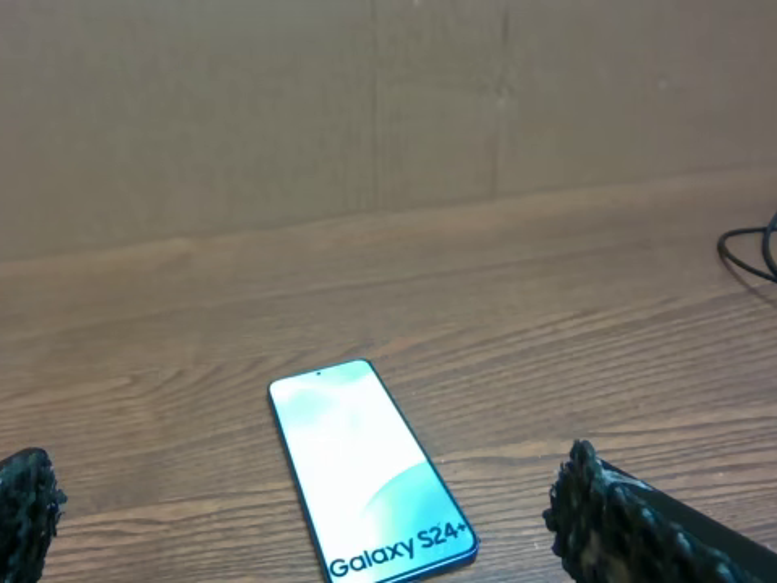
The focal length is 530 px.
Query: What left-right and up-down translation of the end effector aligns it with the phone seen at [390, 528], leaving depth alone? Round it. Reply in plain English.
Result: Adjust 4 centimeters to the right and 15 centimeters down.
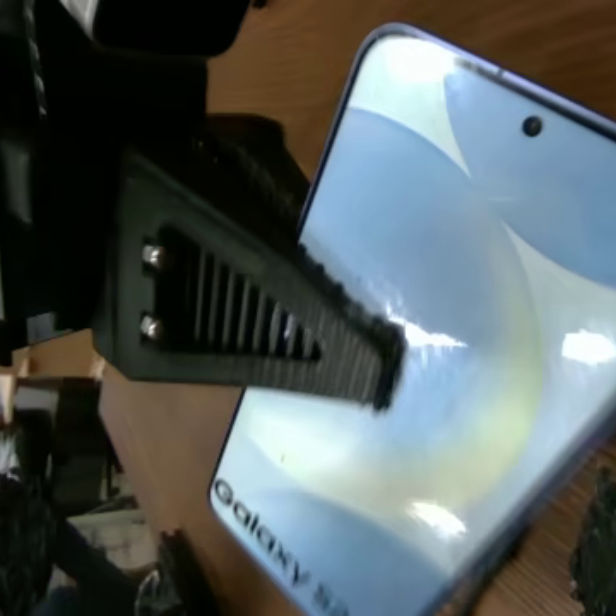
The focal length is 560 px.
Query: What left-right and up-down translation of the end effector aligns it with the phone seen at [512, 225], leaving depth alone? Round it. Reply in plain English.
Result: Adjust 4 centimeters to the right and 4 centimeters up.
